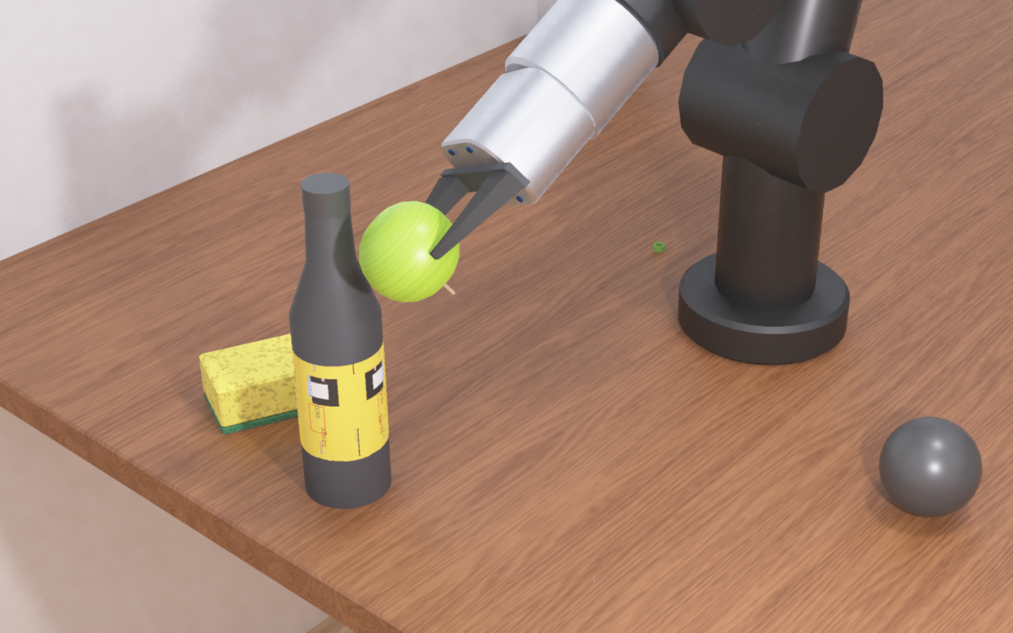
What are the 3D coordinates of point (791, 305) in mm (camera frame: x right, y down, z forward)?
(221, -9, 1210)

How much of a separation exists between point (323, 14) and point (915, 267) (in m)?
0.635

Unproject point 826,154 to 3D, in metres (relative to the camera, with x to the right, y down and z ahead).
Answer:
(0.232, -0.117, 1.128)

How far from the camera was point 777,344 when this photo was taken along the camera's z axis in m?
1.192

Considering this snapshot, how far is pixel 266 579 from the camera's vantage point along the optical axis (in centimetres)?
179.2

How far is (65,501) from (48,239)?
27.7 cm

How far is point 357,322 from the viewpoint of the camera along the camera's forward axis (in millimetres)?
990

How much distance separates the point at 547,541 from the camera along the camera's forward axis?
102.6 centimetres

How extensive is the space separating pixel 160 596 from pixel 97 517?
152 millimetres

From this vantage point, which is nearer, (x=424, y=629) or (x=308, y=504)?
(x=424, y=629)

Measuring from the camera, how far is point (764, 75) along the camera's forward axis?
3.663ft

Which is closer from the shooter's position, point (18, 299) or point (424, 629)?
point (424, 629)

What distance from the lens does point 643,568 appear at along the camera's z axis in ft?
3.287

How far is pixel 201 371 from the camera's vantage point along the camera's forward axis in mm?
1161

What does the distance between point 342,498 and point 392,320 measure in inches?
9.74

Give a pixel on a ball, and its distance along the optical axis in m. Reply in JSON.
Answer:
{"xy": [930, 467], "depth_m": 1.004}

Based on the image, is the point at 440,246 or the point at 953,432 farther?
the point at 953,432

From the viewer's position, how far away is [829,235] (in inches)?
54.63
